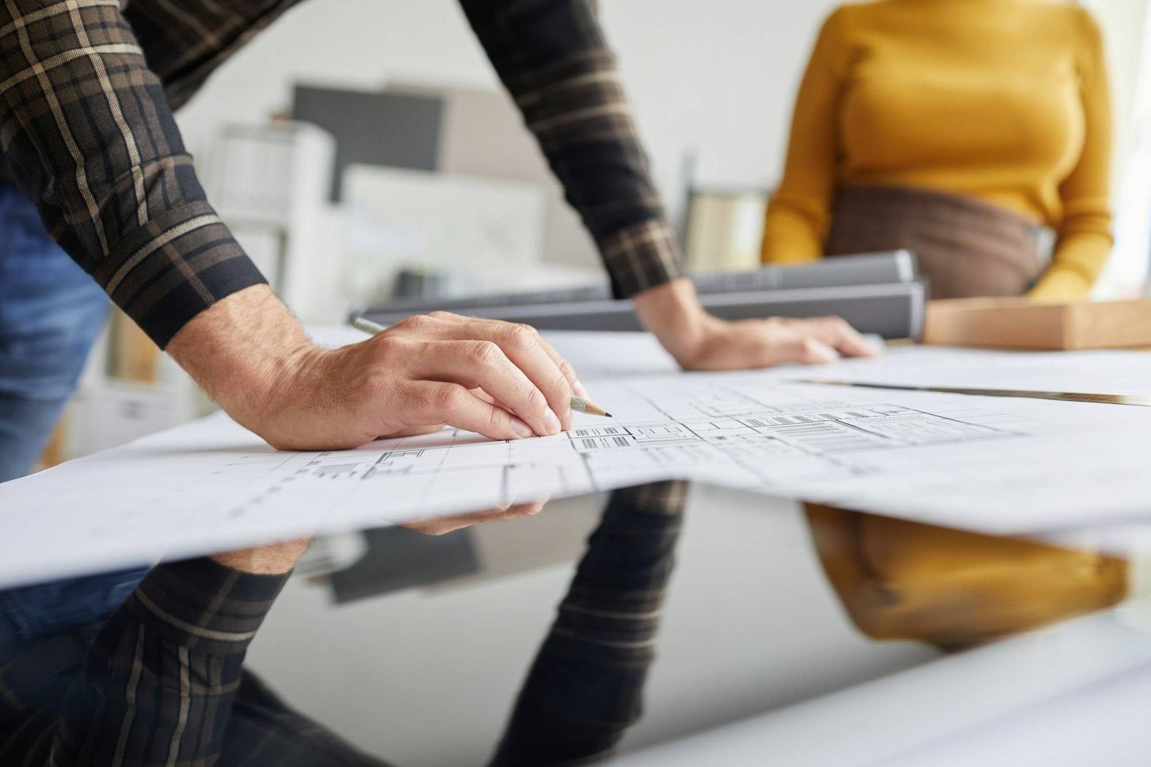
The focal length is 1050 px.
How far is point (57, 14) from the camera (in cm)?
50.9
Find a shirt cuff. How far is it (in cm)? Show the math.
Pixel: (176, 268)
Edge pixels: (111, 296), (236, 243)
Apparent size = √((236 − 111)² + (296 − 243)²) = 136 px
Real size ≈ 6.7 cm
Distance from the camera = focal length × real size / apparent size = 1050 × 6.7 / 136 = 51.7 cm
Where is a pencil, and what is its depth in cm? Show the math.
Pixel: (575, 402)
Edge pixels: (352, 321), (610, 416)
Apparent size = √((610 − 352)² + (416 − 321)²) = 275 px
Real size ≈ 13.7 cm
Distance from the camera = focal length × real size / apparent size = 1050 × 13.7 / 275 = 52.3 cm
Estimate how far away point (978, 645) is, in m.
0.27
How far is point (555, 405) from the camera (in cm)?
50.2
